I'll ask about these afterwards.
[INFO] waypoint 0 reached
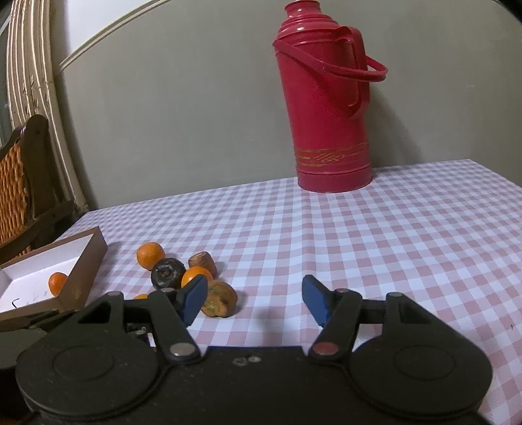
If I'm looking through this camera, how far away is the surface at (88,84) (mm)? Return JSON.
{"value_mm": 531}
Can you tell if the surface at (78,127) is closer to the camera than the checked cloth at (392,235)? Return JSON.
{"value": false}
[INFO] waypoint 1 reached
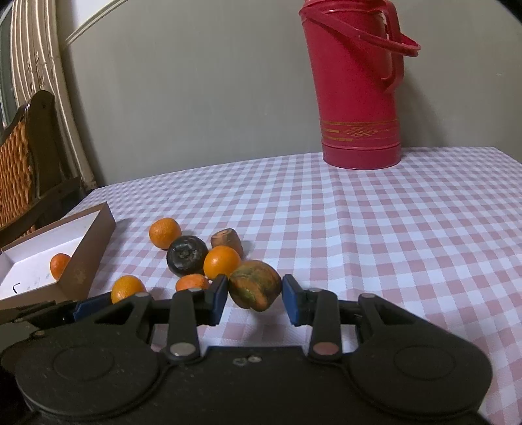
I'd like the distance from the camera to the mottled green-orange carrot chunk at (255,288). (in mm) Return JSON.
{"value_mm": 129}
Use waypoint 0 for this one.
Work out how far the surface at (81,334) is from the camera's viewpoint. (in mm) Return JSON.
{"value_mm": 52}
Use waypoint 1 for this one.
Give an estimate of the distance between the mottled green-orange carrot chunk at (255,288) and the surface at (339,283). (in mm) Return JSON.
{"value_mm": 86}
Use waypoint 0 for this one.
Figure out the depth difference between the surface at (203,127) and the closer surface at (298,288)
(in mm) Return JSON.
{"value_mm": 324}
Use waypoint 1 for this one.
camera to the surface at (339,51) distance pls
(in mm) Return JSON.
{"value_mm": 281}
